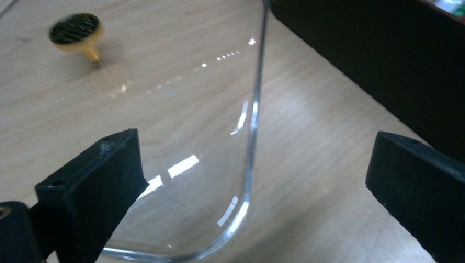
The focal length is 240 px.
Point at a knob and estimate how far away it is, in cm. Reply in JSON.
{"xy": [77, 33], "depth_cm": 15.4}
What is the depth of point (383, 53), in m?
0.138
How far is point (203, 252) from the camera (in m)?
0.118
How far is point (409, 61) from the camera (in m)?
0.128
